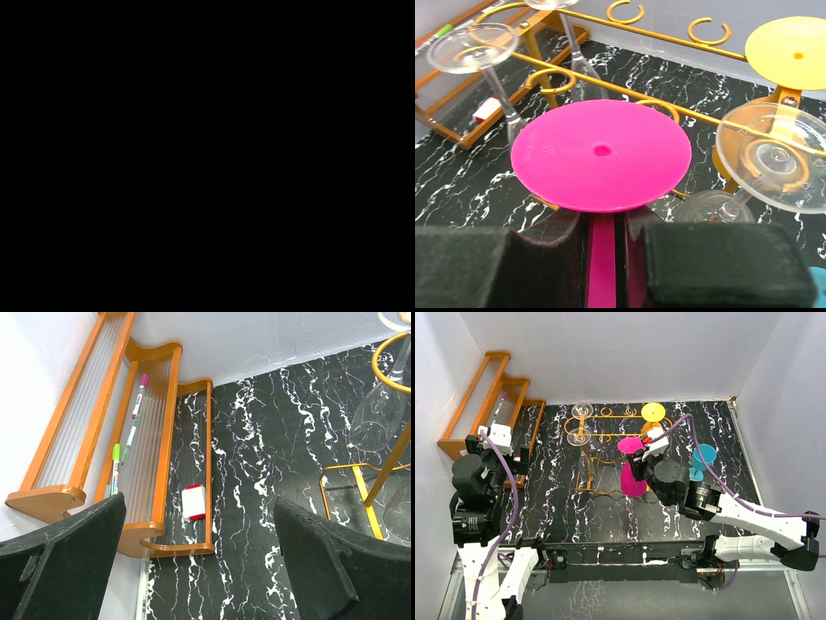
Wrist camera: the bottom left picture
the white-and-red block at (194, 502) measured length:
8.0 cm.
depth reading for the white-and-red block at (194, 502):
54.5 cm.
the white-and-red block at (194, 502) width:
5.3 cm.
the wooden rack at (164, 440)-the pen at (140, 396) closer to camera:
The wooden rack.
